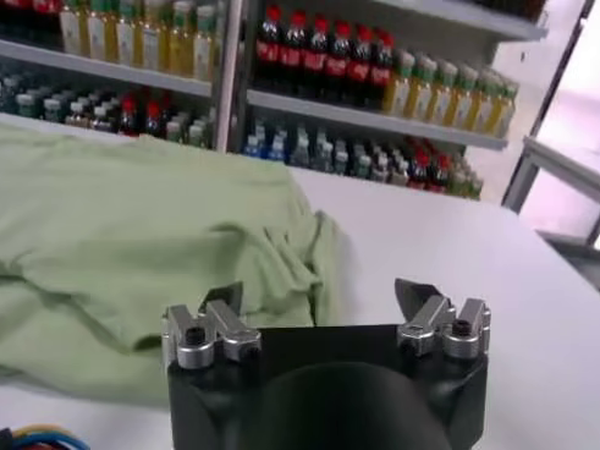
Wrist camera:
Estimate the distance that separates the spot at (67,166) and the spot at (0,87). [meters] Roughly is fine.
About 1.13 meters.

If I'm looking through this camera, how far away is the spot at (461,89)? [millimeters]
About 1239 millimeters.

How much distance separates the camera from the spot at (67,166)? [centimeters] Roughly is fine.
About 40 centimeters from the camera.

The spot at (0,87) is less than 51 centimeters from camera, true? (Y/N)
N

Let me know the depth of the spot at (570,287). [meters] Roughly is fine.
That's 0.36 meters.

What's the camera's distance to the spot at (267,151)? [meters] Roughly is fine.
That's 1.36 meters.

